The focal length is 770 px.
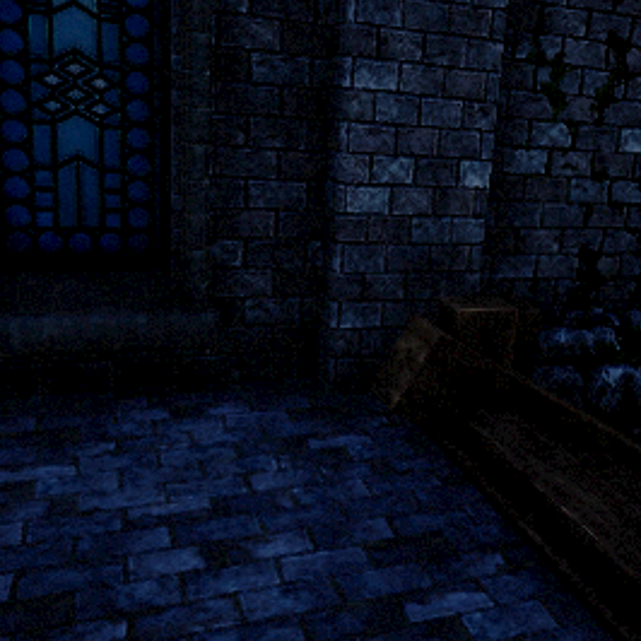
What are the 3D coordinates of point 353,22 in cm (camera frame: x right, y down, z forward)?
(21, -173, 444)

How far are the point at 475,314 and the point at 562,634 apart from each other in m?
1.82

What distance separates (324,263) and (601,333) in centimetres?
220

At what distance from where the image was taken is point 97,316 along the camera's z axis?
15.0 ft

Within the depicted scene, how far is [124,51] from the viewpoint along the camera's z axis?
4.88 meters

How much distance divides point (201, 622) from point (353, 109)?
2922 millimetres

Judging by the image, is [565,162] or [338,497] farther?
[565,162]

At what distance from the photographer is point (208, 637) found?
2865 mm

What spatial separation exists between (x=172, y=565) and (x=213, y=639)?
1.63 feet

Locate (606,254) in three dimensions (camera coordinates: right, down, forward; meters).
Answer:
(2.22, -0.52, 5.66)

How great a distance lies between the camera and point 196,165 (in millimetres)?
4467

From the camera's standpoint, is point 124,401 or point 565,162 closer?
point 124,401

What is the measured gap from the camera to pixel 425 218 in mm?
4889

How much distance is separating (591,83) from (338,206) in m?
2.12

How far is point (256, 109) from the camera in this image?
15.5 ft

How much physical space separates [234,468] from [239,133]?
199 centimetres

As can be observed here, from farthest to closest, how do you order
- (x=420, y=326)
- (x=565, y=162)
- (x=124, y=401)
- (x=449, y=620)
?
(x=565, y=162) → (x=124, y=401) → (x=420, y=326) → (x=449, y=620)

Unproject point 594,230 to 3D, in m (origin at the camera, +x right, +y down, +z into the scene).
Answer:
(2.09, -0.69, 5.57)

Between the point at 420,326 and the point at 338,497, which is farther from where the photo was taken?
the point at 420,326

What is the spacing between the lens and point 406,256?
4.94m

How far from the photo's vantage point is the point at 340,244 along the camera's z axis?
15.8 feet

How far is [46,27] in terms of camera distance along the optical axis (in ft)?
15.6

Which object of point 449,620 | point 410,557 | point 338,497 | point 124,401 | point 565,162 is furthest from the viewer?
point 565,162
